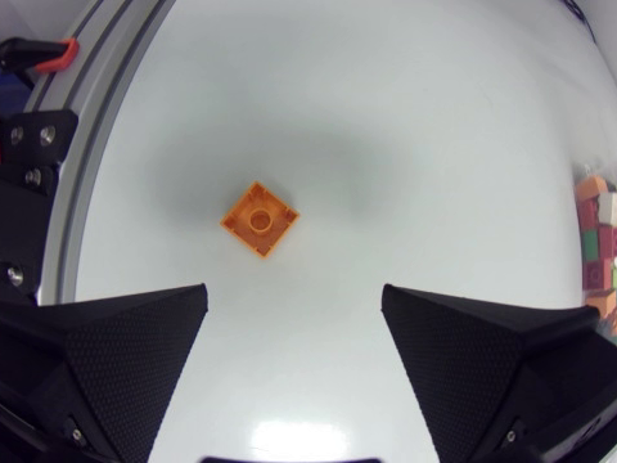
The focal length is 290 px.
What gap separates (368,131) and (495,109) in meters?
0.145

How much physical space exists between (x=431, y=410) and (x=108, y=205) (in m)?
0.213

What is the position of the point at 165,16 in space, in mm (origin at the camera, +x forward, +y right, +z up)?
(194, -133, 201)

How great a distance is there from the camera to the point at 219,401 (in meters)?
0.158

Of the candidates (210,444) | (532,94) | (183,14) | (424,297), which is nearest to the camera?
(424,297)

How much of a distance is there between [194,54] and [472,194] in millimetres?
247

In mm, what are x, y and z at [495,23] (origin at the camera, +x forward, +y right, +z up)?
(252, 252, 268)

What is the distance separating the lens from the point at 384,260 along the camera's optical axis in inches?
7.25

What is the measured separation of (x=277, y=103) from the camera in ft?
0.631

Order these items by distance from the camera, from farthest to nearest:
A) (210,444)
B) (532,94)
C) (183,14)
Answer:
(532,94)
(183,14)
(210,444)

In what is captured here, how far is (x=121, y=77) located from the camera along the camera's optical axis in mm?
167

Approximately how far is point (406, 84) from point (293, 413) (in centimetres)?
25.8

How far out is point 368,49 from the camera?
21.1cm

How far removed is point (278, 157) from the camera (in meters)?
0.186

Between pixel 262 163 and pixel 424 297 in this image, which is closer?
pixel 424 297

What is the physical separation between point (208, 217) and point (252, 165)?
1.74 inches

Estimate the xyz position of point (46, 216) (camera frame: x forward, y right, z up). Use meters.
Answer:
(0.123, -0.157, 0.006)

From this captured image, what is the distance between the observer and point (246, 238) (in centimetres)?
16.1

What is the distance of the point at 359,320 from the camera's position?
17.6 cm

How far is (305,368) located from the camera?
16.8 centimetres

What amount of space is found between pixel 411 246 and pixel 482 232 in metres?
0.066

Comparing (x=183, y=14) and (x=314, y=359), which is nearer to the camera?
(x=314, y=359)

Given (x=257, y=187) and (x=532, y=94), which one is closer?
(x=257, y=187)
